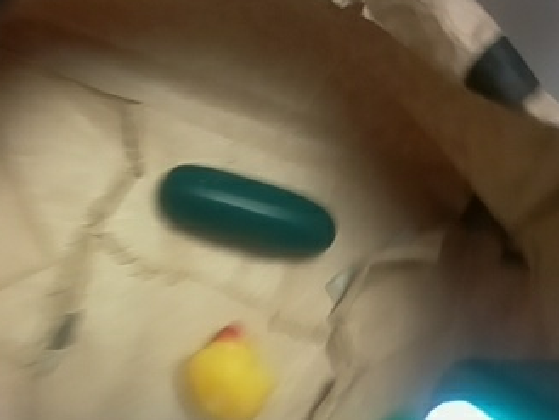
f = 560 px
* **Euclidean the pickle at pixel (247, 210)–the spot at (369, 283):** 0.065 m
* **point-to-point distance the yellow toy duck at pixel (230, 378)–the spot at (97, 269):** 0.066 m
